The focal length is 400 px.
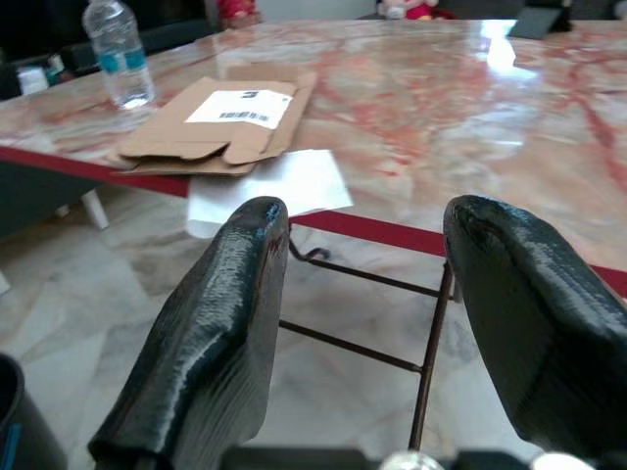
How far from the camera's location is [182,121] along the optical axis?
16.05 inches

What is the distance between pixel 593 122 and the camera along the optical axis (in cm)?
38.0

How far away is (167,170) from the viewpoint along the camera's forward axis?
33.3 centimetres

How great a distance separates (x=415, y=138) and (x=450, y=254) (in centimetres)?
29.6

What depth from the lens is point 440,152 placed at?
0.347m

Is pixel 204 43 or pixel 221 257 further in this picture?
pixel 204 43

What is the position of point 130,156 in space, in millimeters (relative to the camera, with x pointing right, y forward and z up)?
(-155, 348, 65)

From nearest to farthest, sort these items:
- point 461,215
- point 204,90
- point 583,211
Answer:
point 461,215 < point 583,211 < point 204,90

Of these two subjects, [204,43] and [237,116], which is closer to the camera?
[237,116]

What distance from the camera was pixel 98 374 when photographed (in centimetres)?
103.2

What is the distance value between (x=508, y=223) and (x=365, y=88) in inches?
18.62

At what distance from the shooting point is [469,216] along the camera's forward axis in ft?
0.270

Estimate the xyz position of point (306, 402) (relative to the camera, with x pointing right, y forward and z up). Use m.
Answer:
(-0.006, 0.925, -0.401)

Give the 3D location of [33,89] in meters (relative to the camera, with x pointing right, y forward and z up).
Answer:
(-0.814, 1.185, 0.420)

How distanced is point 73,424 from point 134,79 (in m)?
0.830

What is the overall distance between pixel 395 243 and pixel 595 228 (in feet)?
0.406

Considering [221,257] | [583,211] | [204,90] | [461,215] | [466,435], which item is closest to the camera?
[221,257]

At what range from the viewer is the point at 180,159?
0.350 metres

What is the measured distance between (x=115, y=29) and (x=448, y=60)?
463mm

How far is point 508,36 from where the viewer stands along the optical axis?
73.5 centimetres

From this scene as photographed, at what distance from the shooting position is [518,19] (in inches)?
28.78

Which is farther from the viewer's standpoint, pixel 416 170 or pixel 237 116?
pixel 237 116

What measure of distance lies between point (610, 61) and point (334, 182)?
51.2 centimetres
